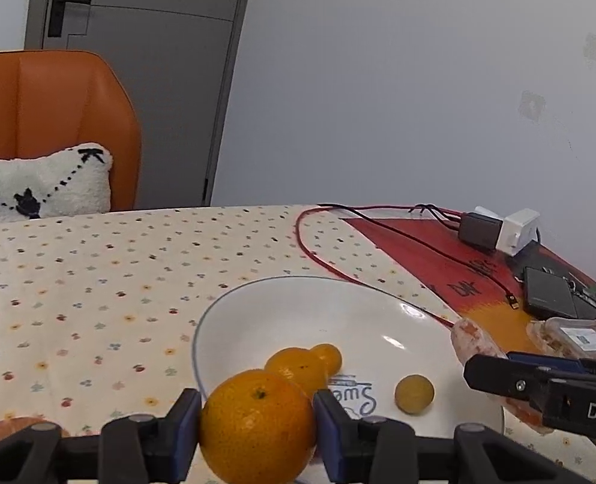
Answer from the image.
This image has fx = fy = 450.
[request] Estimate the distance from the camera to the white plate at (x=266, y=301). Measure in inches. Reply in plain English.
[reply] The camera is 12.7 inches from the white plate at (x=266, y=301).
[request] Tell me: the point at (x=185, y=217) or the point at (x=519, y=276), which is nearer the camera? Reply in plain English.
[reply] The point at (x=185, y=217) is nearer.
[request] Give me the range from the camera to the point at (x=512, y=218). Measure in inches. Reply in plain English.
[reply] Approximately 23.6 inches.
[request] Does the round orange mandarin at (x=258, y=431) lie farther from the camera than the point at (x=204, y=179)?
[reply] no
